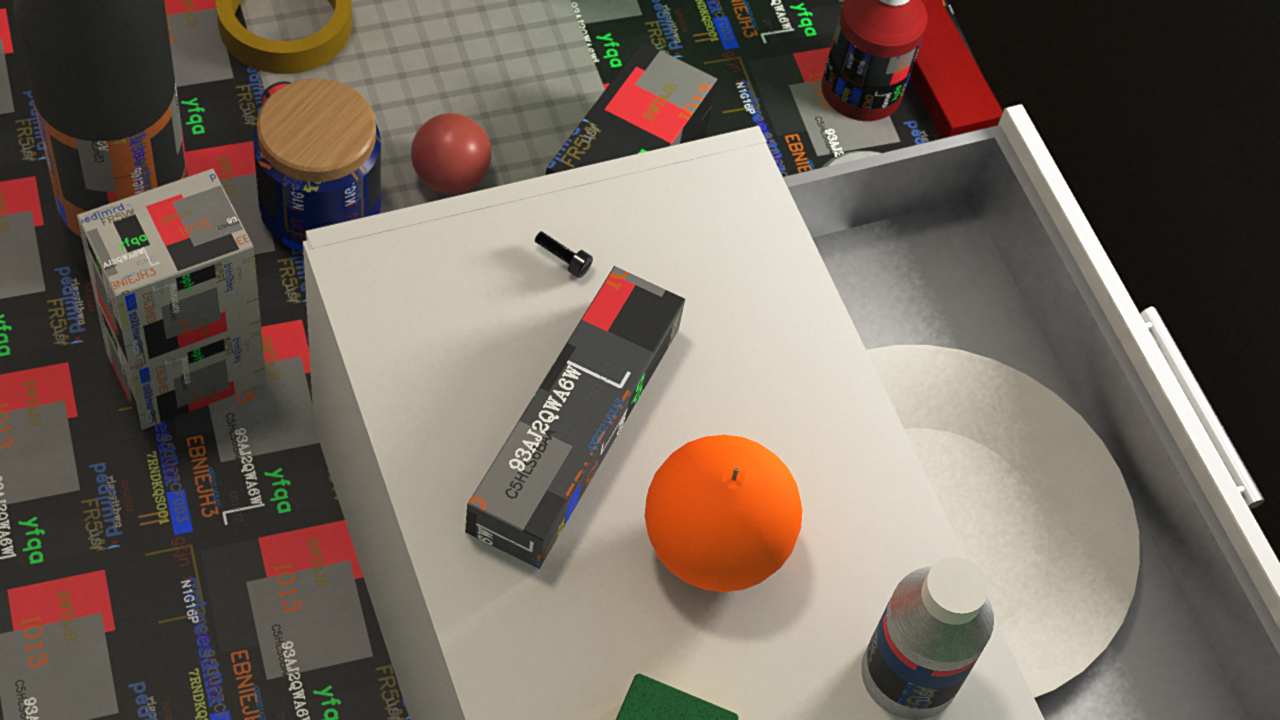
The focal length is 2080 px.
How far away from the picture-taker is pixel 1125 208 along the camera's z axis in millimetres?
1695

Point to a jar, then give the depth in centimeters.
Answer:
(316, 159), 136.6 centimeters

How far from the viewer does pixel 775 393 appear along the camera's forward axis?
117.6cm

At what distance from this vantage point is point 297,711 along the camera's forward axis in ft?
4.166

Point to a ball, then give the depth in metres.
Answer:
[451, 153], 1.438 metres

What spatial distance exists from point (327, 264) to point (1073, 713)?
500 mm

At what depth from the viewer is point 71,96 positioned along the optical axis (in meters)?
1.250

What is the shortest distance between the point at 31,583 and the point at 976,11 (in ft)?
3.357

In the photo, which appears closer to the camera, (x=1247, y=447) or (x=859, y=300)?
(x=859, y=300)

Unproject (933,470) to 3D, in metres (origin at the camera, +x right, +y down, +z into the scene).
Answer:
(0.179, 0.067, 1.268)

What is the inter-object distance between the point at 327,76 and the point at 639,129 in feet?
0.824

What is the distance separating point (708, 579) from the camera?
1.066m

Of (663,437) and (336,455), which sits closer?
(663,437)

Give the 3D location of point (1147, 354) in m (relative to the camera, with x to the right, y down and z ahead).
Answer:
(0.301, -0.003, 1.235)

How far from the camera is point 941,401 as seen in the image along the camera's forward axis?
1288 millimetres

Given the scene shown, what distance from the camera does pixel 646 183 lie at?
124.4cm

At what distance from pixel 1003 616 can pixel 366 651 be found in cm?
39.2

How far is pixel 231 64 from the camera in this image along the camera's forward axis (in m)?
1.524

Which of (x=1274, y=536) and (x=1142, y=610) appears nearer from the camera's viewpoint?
(x=1142, y=610)
